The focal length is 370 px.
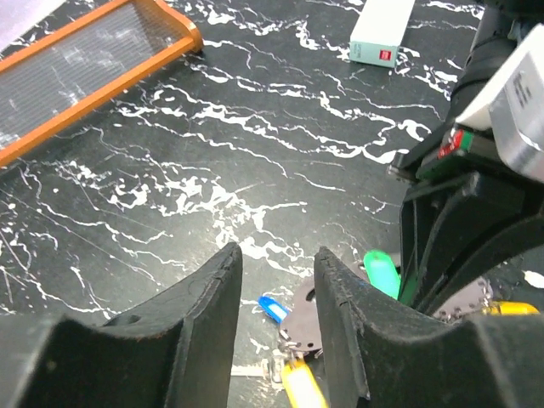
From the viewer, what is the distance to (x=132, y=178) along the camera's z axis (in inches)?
15.60

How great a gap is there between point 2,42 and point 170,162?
402 mm

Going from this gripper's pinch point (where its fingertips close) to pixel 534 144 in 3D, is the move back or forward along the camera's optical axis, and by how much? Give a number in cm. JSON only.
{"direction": "back", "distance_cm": 5.0}

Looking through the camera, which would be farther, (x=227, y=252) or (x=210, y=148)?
(x=210, y=148)

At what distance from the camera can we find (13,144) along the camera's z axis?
0.418 meters

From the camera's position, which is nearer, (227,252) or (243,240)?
(227,252)

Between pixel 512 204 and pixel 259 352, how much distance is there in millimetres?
212

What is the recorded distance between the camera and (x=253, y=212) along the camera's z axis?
1.155 ft

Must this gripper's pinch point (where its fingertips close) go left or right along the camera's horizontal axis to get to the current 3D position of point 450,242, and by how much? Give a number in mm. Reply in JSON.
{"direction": "right", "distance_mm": 86}

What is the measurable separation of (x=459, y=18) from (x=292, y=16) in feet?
0.711

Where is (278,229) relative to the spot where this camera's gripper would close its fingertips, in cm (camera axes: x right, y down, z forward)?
(0.4, 0.5, 19.0)

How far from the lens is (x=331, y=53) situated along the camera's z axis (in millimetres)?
457

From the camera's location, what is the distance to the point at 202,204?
1.201 ft

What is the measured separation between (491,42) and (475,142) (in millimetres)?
76

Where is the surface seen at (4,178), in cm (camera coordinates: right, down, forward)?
(-30.4, -2.8, 42.3)

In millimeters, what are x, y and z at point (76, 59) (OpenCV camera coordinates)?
(-264, -195, 502)

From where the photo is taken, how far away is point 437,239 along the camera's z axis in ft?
0.586

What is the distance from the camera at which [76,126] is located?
1.484 feet

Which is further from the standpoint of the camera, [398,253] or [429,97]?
[429,97]

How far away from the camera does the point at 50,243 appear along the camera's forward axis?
368 millimetres

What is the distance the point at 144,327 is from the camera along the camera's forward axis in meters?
0.065

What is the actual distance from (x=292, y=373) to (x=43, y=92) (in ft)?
1.516

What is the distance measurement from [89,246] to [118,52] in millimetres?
282

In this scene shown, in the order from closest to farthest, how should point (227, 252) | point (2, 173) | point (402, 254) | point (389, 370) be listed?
point (389, 370) < point (227, 252) < point (402, 254) < point (2, 173)

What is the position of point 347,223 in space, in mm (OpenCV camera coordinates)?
(69, 18, 333)

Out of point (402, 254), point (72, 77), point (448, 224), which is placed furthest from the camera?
point (72, 77)

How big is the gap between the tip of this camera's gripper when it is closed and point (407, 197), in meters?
0.120
